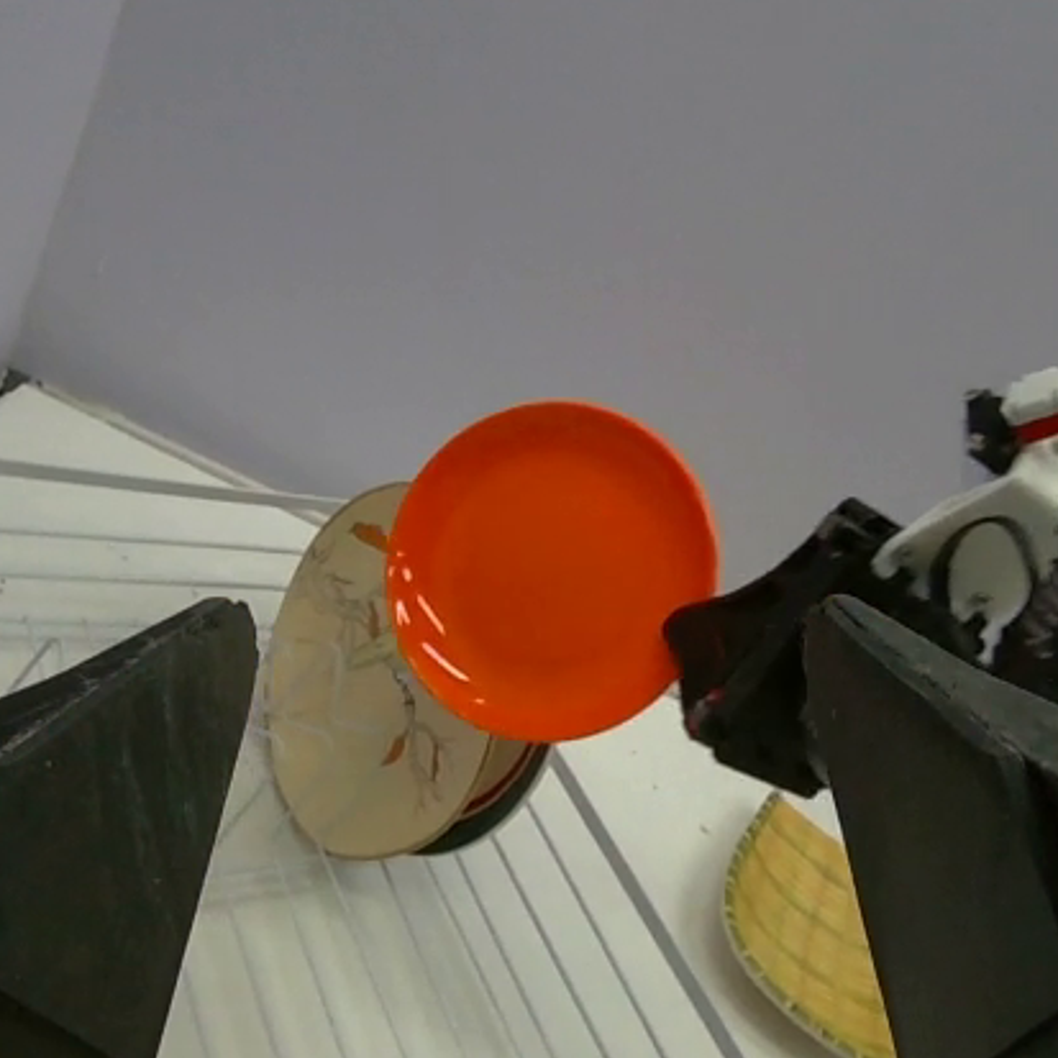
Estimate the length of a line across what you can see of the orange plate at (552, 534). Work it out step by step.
Physical span ≈ 14.8 cm
Opposite edges: (476, 726), (618, 416)
Span in the image = sqrt((618 - 476)^2 + (726 - 416)^2) = 341 px
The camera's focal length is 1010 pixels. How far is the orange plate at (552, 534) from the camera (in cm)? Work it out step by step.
Distance from the camera = focal length * physical span / span in the image = 1010 * 14.8 / 341 = 43.8 cm
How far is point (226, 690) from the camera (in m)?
0.139
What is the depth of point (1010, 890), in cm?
8.5
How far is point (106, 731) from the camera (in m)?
0.103
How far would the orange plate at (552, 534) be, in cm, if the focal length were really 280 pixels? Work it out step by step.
Distance from the camera = focal length * physical span / span in the image = 280 * 14.8 / 341 = 12.2 cm
